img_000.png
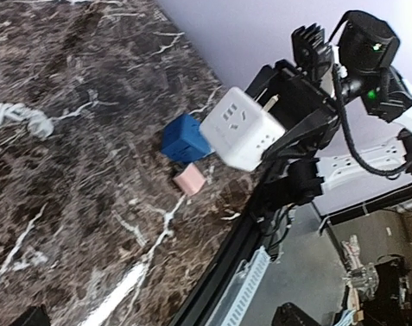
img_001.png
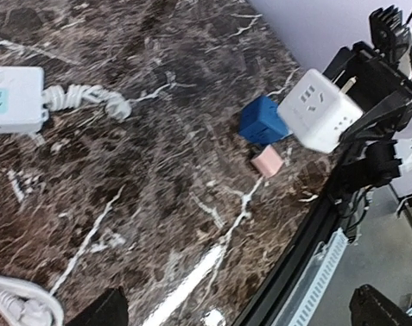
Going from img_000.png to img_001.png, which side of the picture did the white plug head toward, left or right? right
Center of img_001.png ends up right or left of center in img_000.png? left
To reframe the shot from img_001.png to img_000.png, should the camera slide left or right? right
